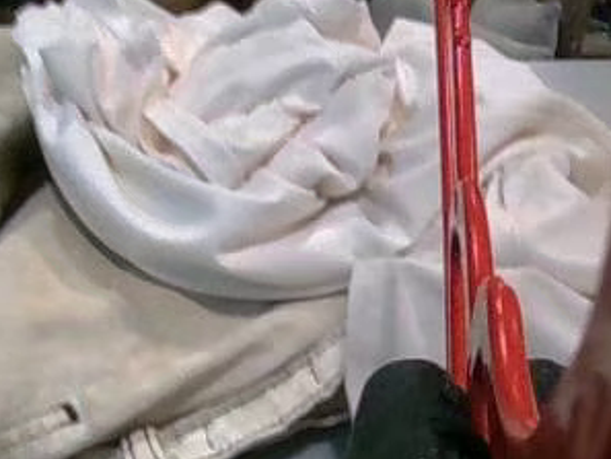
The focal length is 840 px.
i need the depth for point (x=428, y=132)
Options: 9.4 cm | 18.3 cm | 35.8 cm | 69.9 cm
35.8 cm
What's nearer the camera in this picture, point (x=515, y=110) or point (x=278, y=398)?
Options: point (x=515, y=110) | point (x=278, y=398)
point (x=278, y=398)
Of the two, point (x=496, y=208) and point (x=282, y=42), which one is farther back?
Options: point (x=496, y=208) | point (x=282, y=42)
point (x=282, y=42)
